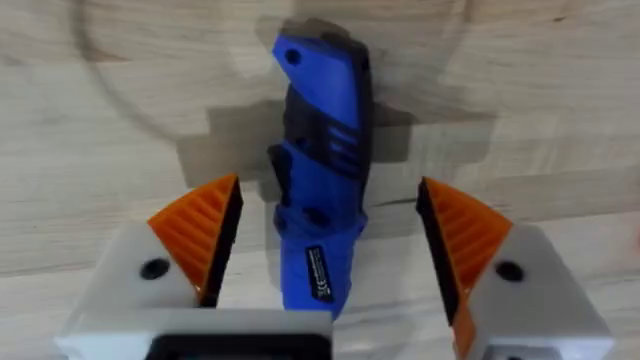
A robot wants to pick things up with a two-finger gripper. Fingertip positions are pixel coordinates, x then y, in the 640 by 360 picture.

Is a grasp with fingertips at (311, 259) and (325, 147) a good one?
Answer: No

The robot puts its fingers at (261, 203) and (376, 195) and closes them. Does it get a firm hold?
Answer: Yes

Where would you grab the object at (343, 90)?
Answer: [[254, 185], [377, 176]]

